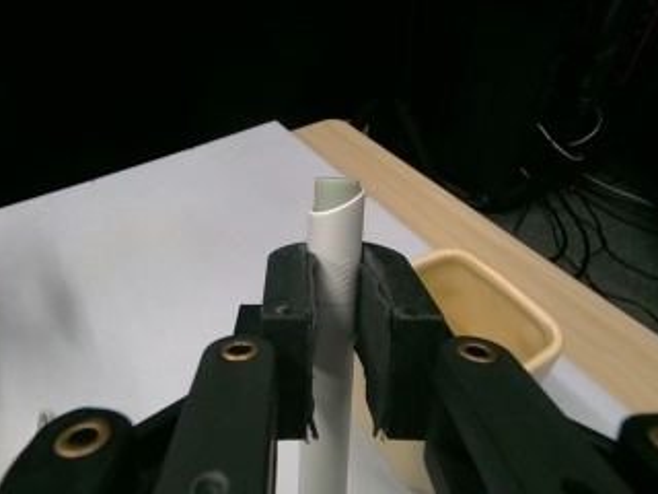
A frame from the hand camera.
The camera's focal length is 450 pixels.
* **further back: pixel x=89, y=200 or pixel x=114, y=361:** Pixel x=89, y=200
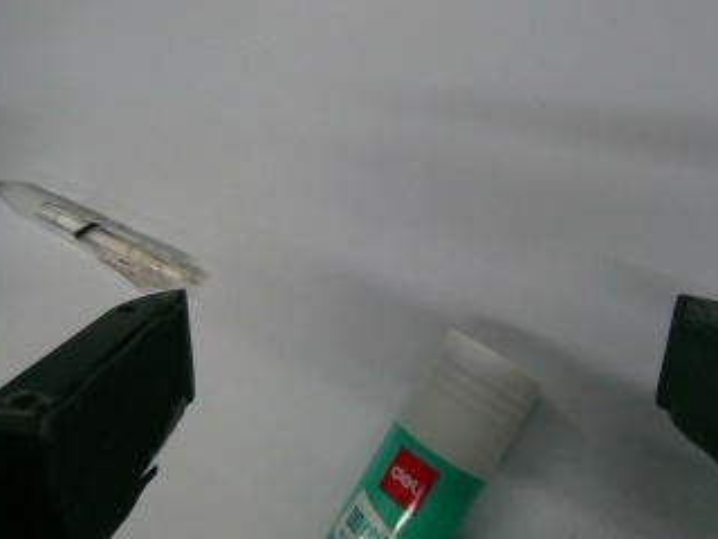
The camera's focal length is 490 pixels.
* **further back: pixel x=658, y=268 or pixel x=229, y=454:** Pixel x=229, y=454
